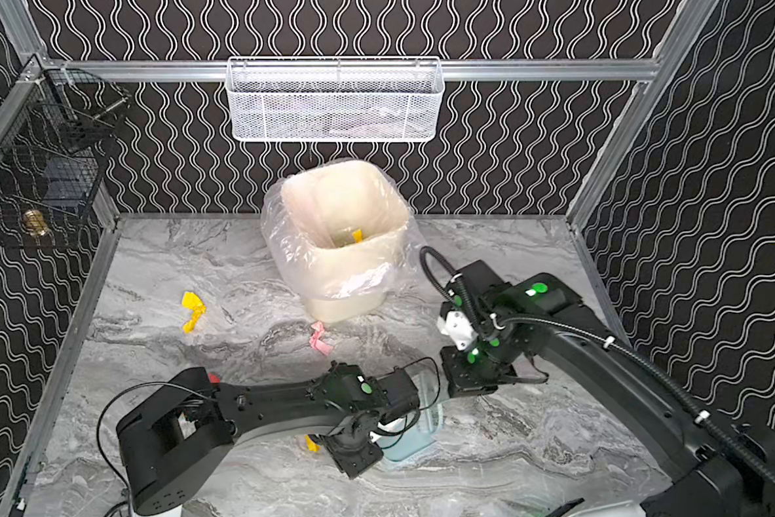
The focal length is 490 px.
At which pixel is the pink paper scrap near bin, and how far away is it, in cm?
(318, 329), 100.0 cm
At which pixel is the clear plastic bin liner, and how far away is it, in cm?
(334, 230), 105.9 cm
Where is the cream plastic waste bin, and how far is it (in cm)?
(348, 219), 104.0 cm
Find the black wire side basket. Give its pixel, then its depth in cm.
(38, 185), 94.7 cm
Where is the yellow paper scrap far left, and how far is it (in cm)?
(189, 299), 105.9 cm
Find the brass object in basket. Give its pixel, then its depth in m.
(34, 221), 0.834 m
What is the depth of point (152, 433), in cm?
49.2
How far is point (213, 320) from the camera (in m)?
1.045
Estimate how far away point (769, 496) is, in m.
0.439
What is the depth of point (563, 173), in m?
1.162
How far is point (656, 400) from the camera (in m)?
0.457
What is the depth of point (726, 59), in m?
0.805
